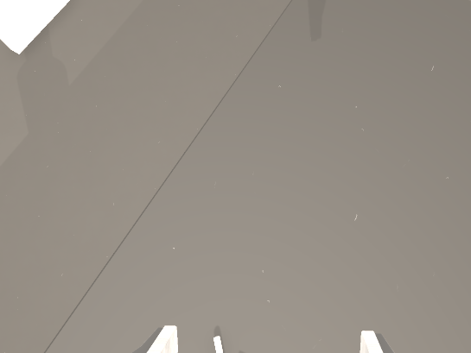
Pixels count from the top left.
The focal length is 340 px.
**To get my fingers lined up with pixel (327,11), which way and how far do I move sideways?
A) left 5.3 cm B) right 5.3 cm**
B)

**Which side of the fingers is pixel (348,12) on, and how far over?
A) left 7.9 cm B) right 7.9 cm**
B)

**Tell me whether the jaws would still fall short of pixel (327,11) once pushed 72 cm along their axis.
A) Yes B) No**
B)

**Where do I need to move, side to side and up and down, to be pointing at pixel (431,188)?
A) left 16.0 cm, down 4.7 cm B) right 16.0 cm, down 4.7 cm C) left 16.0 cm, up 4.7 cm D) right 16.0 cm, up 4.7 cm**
D)

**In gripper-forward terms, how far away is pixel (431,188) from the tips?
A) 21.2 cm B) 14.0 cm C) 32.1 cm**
A)

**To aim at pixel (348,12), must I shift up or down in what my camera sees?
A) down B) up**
B)

